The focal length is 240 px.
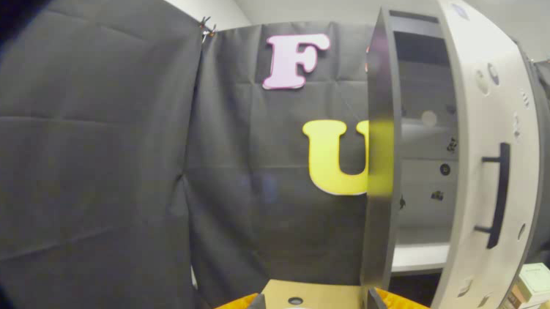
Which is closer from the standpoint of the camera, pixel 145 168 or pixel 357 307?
pixel 357 307

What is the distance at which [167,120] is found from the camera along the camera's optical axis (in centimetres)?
88.9

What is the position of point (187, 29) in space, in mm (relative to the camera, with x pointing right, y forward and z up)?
(-475, 970, 722)

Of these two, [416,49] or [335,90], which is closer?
[416,49]

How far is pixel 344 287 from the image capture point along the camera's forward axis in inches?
30.25

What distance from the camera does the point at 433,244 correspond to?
454 mm

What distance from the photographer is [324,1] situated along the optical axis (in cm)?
187.3

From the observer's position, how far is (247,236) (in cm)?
90.6

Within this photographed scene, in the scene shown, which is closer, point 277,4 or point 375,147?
point 375,147

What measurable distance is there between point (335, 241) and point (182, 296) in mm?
712

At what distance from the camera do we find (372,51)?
0.568m

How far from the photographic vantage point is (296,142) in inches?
35.34

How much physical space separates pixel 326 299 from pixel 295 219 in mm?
379

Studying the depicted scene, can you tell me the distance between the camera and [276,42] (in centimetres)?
97.5

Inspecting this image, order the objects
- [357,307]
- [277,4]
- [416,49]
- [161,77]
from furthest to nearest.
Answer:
[277,4], [161,77], [357,307], [416,49]

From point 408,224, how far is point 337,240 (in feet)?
0.992

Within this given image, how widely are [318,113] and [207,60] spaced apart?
62.1 cm

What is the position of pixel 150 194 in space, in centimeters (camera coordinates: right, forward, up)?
(-47.5, 78.1, -15.2)

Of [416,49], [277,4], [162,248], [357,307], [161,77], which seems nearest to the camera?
[416,49]

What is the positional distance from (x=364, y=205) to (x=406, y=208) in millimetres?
198

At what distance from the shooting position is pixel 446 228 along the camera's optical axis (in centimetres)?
55.2

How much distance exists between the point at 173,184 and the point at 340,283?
83.6 cm

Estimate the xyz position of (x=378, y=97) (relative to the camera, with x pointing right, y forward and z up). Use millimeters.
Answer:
(242, 507, 163)
